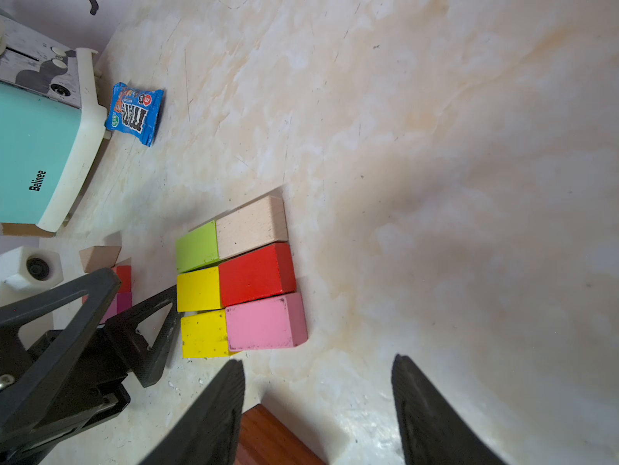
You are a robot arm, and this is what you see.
How far is the pink block at pixel [264, 322] from where the picture was taken, in millimeters? Number only. 173
What depth would a depth sensor at the camera report for the green block at pixel [197, 246], in millimeters? Number only. 225
what is distance between the green block at pixel [197, 246] and the red block at pixel [255, 274]
Give it in millimeters. Number only. 75
